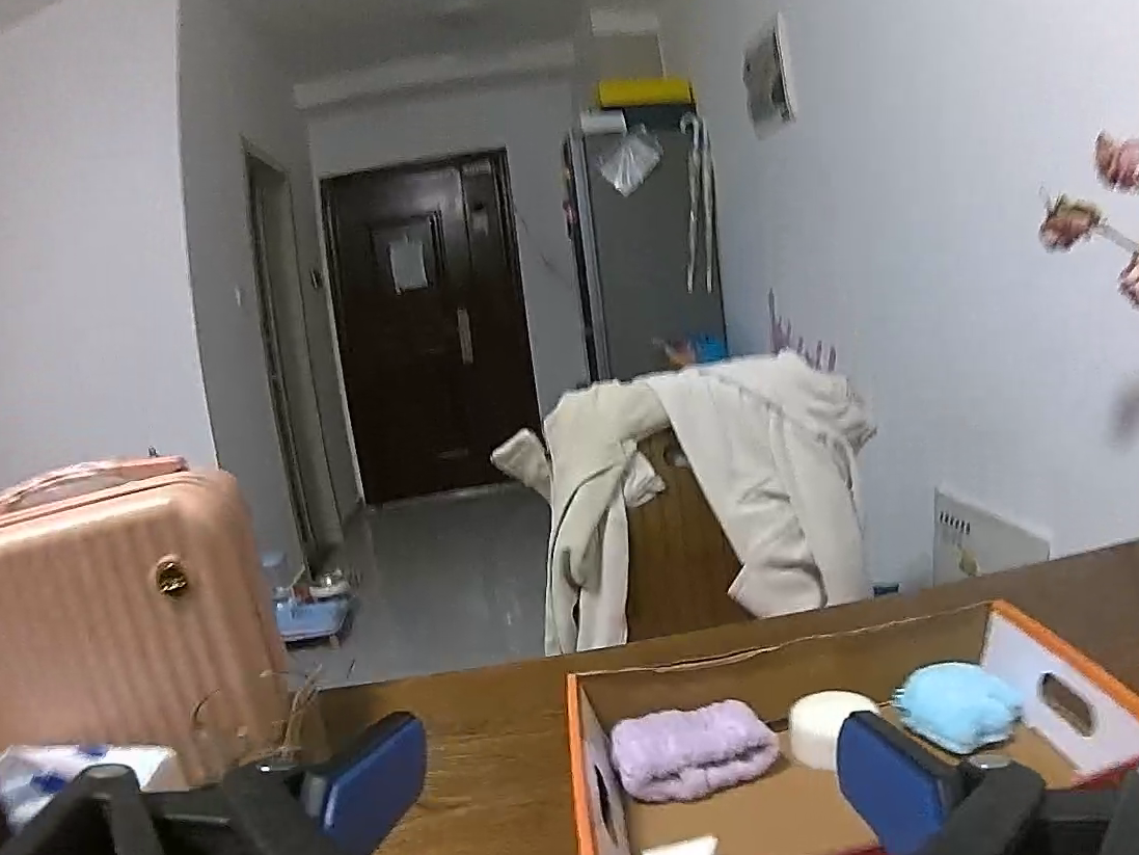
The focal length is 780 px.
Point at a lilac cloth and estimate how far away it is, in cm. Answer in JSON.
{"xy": [669, 755], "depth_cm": 47.8}
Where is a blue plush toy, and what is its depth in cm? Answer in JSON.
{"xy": [963, 709], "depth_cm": 48.1}
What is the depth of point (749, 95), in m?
2.25
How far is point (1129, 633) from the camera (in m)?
0.60
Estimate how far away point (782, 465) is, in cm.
121.8
